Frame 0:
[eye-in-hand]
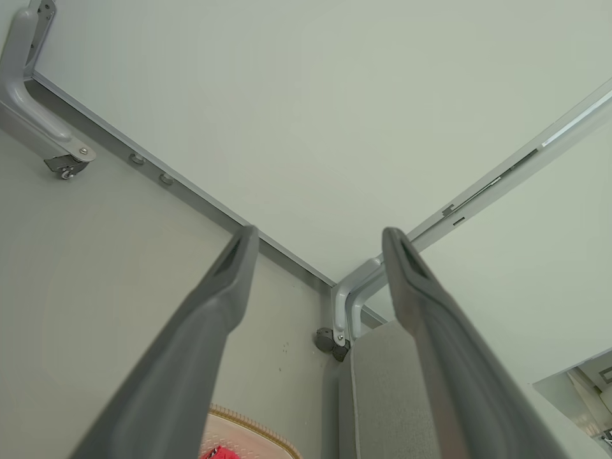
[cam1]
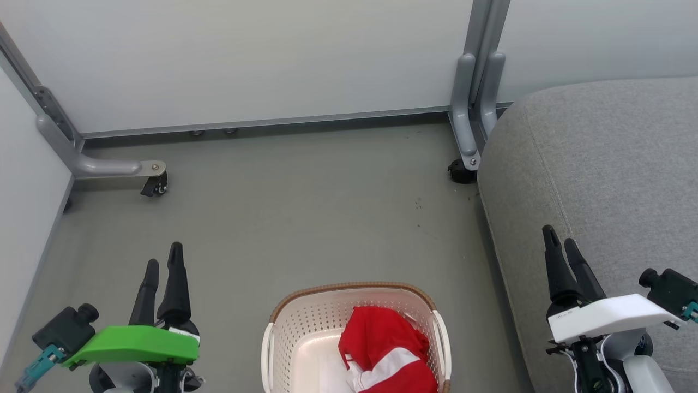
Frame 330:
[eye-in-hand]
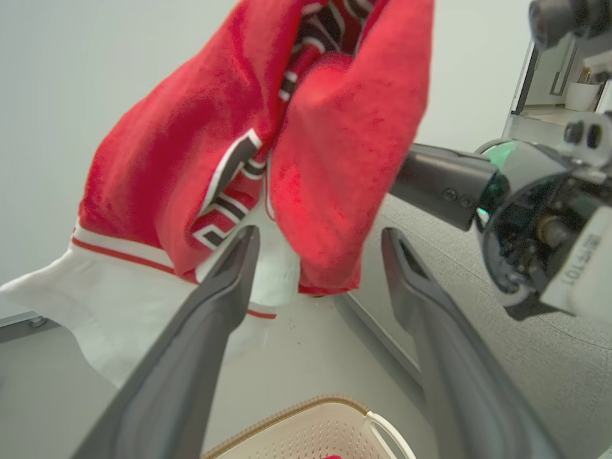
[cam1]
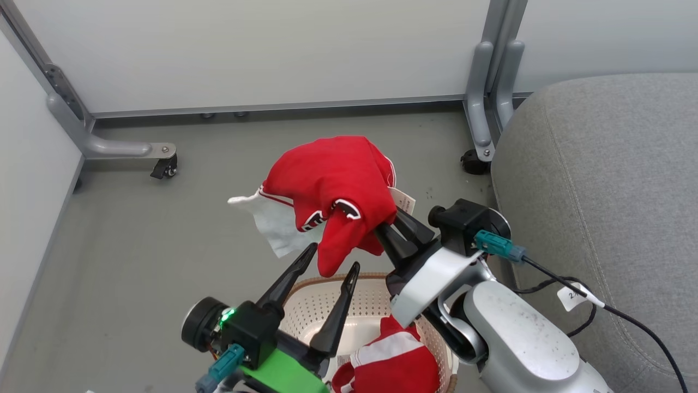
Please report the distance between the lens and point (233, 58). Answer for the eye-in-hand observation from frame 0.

63.4 centimeters

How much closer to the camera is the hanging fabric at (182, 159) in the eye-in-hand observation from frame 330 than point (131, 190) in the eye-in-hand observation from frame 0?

64.1 centimeters

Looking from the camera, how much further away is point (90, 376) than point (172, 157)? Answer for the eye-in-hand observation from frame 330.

54.1 centimeters

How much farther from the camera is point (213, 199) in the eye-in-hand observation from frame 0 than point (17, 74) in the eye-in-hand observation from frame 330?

32.3 centimeters

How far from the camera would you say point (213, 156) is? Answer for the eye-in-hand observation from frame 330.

11.1 centimeters

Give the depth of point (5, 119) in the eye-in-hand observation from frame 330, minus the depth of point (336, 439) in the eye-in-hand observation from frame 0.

-19.5 centimeters

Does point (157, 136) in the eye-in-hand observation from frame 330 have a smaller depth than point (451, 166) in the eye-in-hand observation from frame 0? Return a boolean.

true

